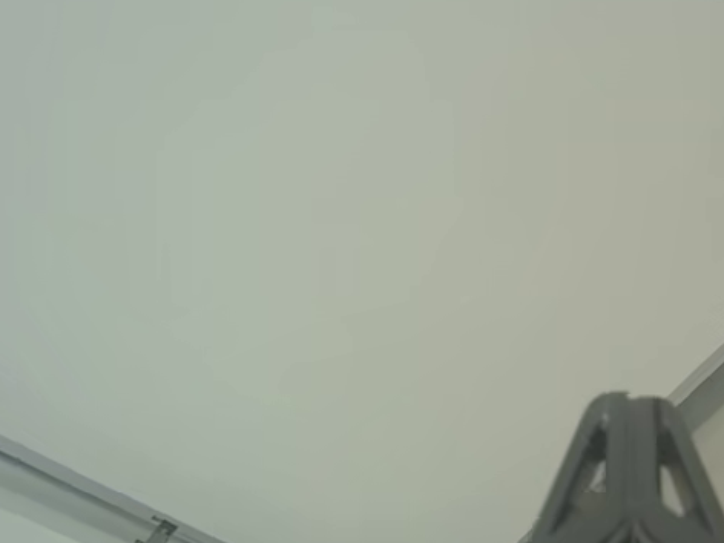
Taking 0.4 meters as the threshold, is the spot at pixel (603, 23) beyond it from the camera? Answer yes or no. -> Yes.
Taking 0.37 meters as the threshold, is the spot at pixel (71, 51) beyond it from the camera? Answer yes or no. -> Yes.
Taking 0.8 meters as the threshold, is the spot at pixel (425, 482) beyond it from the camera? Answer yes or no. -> Yes.
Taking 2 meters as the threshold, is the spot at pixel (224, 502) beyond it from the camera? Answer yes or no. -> No.
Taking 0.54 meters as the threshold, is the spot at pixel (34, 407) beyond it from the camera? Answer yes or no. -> Yes.
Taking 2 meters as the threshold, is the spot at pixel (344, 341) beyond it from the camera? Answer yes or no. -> No.
